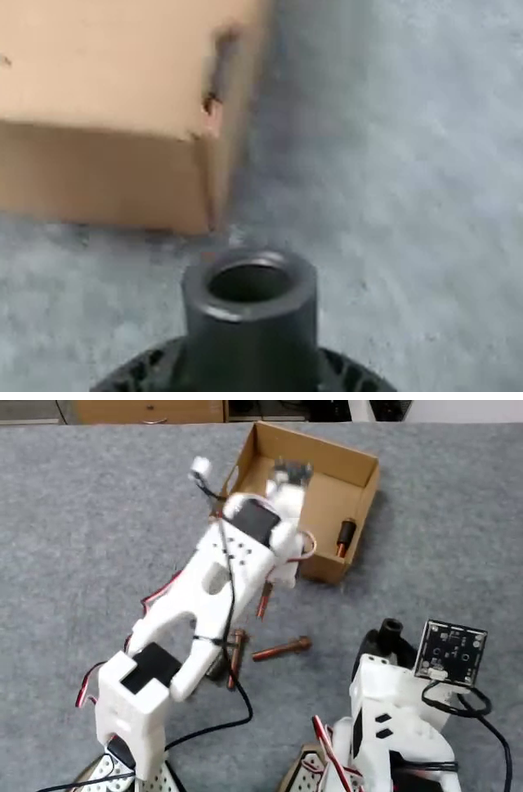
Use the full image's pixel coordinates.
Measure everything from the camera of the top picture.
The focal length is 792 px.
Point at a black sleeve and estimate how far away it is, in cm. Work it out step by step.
Pixel: (252, 355)
Edge pixels: (182, 376), (319, 376)
Apparent span = 319 - 182 = 137 px
Actual span ≈ 2.1 cm
Depth = focal length * actual span / apparent span = 792 * 2.1 / 137 = 12.1 cm
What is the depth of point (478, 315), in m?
0.311
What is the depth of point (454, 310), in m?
0.312
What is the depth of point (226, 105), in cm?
30.4
